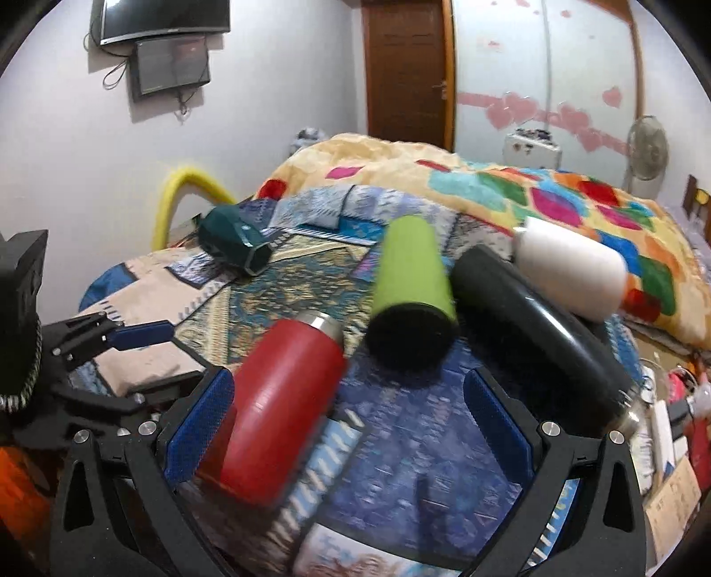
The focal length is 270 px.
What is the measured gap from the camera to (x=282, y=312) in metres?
0.261

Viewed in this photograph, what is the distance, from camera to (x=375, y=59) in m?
1.938

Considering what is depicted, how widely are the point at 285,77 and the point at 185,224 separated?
1198 millimetres

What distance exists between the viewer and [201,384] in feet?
0.295

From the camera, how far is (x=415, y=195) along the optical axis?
0.509 metres

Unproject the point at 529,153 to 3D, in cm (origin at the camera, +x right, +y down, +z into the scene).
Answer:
(107.0, -83.1, 120.0)

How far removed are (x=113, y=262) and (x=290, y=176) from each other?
2.868 ft

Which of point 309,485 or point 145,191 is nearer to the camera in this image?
point 309,485

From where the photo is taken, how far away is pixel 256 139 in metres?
1.392

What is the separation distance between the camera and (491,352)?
20.4cm

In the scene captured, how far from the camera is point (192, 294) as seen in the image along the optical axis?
0.956ft

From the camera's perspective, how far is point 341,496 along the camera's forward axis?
0.126m

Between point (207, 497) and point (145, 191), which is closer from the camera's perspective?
point (207, 497)

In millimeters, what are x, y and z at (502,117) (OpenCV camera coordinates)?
(1089, -1250, 1409)

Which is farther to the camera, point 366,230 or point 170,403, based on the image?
point 366,230

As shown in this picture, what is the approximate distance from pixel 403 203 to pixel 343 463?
18.42 inches

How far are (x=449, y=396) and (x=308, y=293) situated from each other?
172 mm
